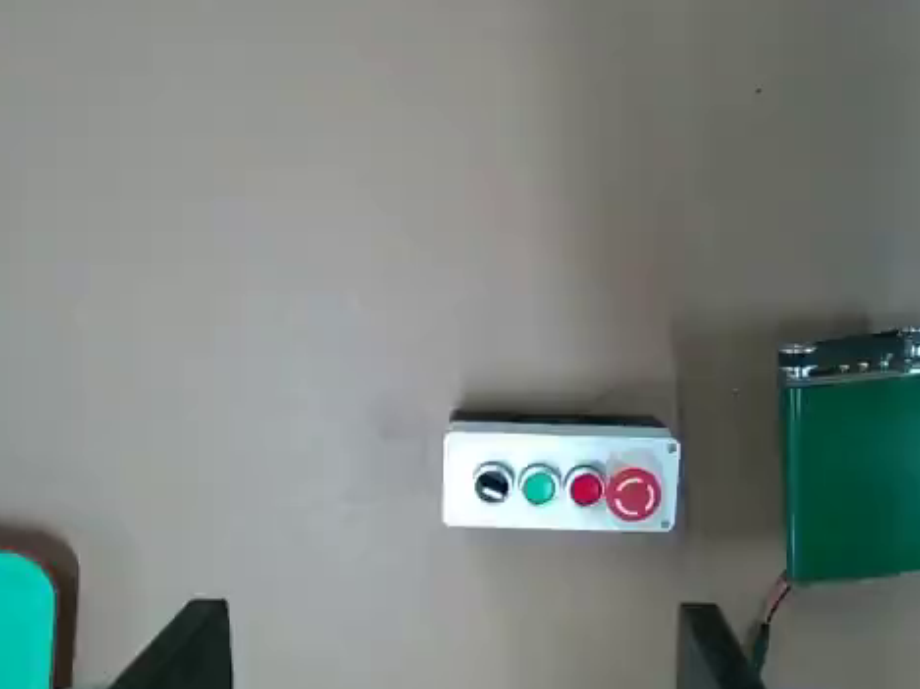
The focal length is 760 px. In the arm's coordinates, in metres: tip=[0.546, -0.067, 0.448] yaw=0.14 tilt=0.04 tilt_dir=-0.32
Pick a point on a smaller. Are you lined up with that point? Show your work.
Smaller: at (585, 485)
Going straight down, the gripper lands at: (478, 350)
Error right in the picture ≈ 0.074 m
Error up in the picture ≈ -0.088 m
Picture right, in the arm's axes = (cos(yaw), sin(yaw)) = (cos(0.14), sin(0.14)) = (0.990, 0.140)
Picture up, in the arm's axes = (-sin(yaw), cos(yaw)) = (-0.140, 0.990)
Move = error right · picture right + error up · picture up = 0.074 · (0.990, 0.140) + (-0.088) · (-0.140, 0.990) = (0.086, -0.077) m
Target = tip + move = (0.546, -0.067) + (0.086, -0.077) = (0.632, -0.144) m
Distance to move = √(0.086² + (-0.077)²) = 0.115 m
Lined up (within 0.02 m)? 0.115 ≥ 0.02, so no
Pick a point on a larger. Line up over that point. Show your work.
Larger: at (634, 493)
Going straight down, the gripper lands at: (478, 350)
Error right in the picture ≈ 0.108 m
Error up in the picture ≈ -0.092 m
Picture right, in the arm's axes = (cos(yaw), sin(yaw)) = (cos(0.14), sin(0.14)) = (0.990, 0.140)
Picture up, in the arm's axes = (-sin(yaw), cos(yaw)) = (-0.140, 0.990)
Move = error right · picture right + error up · picture up = 0.108 · (0.990, 0.140) + (-0.092) · (-0.140, 0.990) = (0.120, -0.076) m
Target = tip + move = (0.546, -0.067) + (0.120, -0.076) = (0.666, -0.143) m
Distance to move = √(0.120² + (-0.076)²) = 0.142 m
Lined up already (within 0.02 m)? 0.142 ≥ 0.02, so no
